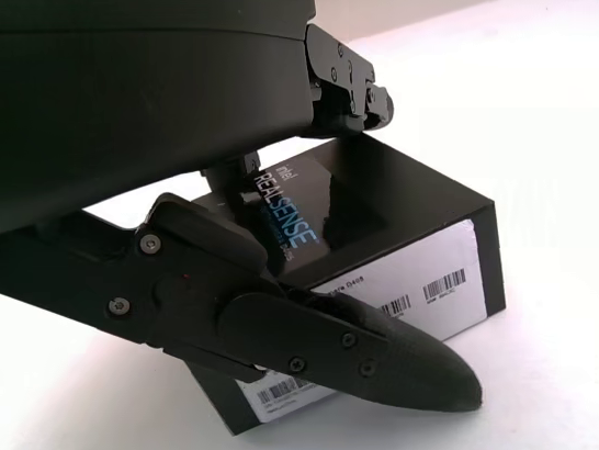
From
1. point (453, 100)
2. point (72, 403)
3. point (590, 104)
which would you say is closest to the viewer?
point (72, 403)

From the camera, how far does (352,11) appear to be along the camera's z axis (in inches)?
19.56

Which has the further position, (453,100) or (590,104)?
(453,100)

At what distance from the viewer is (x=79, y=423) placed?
0.518 feet

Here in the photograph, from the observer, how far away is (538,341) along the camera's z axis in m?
0.128

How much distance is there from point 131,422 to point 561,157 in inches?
8.11

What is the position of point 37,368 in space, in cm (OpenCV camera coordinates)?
(-12.3, 6.7, 19.4)

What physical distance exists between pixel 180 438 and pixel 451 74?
28.7 cm

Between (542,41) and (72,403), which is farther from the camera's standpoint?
(542,41)

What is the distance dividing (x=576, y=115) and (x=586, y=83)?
0.110ft

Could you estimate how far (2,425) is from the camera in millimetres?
170

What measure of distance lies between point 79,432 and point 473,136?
226mm

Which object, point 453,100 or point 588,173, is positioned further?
point 453,100

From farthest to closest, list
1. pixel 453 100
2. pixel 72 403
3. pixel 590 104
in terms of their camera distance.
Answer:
pixel 453 100 > pixel 590 104 > pixel 72 403

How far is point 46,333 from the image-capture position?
8.48 inches

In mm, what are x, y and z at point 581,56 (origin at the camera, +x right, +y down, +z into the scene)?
(166, -99, 259)

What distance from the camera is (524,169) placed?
194mm

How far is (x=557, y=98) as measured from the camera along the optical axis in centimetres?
23.2

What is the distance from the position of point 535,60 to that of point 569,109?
7.3cm

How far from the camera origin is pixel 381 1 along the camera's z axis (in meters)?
0.477

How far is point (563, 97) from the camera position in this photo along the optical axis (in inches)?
9.10

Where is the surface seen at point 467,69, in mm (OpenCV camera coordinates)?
(116, -108, 303)

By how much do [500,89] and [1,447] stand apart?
0.308 metres
